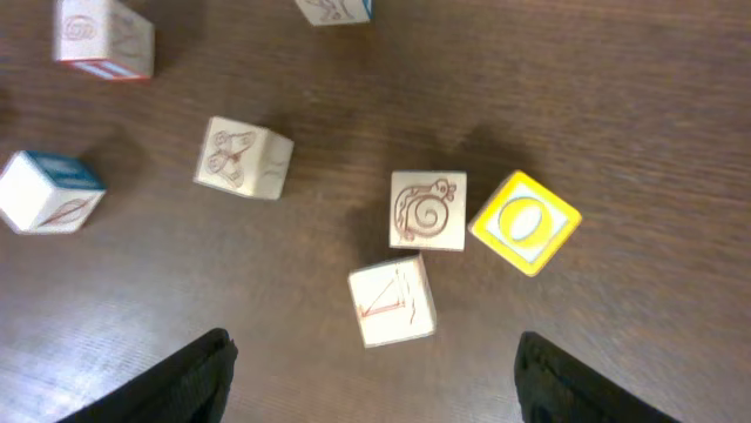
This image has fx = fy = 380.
With respect to the fingers, the yellow block located at x=525, y=223 is located on the right.
Ignoring sideways offset, the plain-looking pale block located at x=51, y=188 is ahead of the fingertips along the gripper's pointing direction by 11 cm.
Horizontally, the plain-looking pale block located at x=51, y=188 is offset from the gripper to the left.
The yellow block located at x=525, y=223 lies ahead of the gripper tips, along the gripper axis, by 6 cm.
